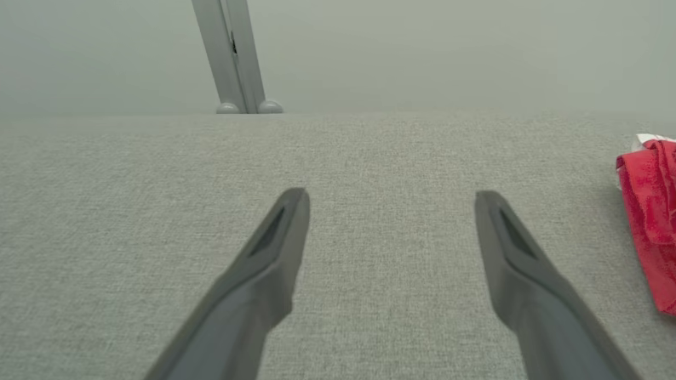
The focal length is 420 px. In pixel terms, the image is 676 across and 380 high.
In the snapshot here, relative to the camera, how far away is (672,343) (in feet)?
0.617

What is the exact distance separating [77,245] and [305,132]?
7.29 inches

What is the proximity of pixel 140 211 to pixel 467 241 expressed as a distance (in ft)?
0.686

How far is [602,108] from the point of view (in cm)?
67.5

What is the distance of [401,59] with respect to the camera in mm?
650

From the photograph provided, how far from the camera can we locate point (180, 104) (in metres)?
0.720

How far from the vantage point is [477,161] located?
0.311 meters

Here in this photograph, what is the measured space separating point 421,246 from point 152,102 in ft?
2.046

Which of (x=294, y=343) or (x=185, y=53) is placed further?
(x=185, y=53)

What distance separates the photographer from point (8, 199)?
1.014 feet

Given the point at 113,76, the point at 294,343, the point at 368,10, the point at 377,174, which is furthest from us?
the point at 113,76

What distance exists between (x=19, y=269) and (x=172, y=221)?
8.5 centimetres

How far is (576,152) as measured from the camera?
1.038 ft

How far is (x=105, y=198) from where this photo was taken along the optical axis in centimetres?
29.9

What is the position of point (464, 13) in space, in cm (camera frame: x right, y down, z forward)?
(18.8, -26.4, 59.9)

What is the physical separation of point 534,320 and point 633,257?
207 millimetres

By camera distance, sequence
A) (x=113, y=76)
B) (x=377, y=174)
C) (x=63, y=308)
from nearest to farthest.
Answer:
(x=63, y=308) < (x=377, y=174) < (x=113, y=76)

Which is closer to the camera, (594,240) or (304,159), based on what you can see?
(594,240)

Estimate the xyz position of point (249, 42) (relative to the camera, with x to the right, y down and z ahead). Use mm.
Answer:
(-136, -227, 652)

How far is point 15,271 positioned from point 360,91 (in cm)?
53.2

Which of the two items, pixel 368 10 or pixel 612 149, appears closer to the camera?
pixel 612 149

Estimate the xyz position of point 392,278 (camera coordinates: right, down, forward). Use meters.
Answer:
(0.030, 0.048, 0.228)

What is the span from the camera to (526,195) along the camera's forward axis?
0.275 metres
